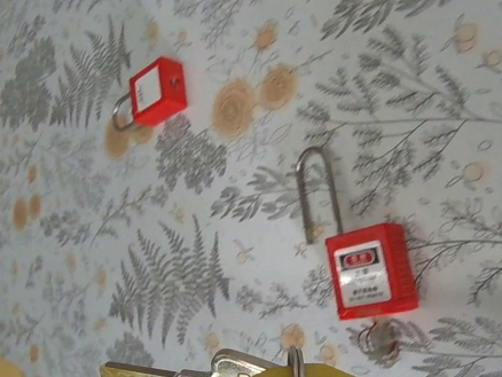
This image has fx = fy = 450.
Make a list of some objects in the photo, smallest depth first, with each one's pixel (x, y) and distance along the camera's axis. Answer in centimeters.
- red padlock: [371, 274], 22.5 cm
- red padlock: [157, 93], 33.8 cm

